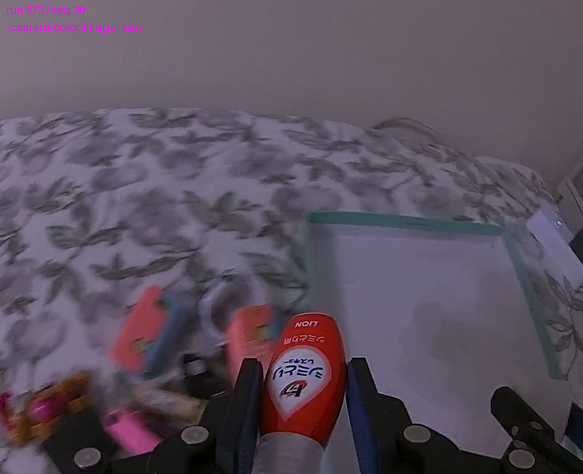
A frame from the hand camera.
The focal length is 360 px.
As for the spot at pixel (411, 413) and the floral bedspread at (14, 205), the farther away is the floral bedspread at (14, 205).
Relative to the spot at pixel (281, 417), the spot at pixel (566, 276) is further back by 0.264 m.
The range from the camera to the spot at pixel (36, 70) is 0.401 m.
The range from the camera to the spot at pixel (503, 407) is 0.154 m.
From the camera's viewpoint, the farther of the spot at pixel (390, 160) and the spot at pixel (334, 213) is the spot at pixel (390, 160).
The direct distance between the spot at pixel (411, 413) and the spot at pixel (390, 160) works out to 0.303 m.
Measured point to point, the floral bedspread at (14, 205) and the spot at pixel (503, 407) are 0.496 m apart.
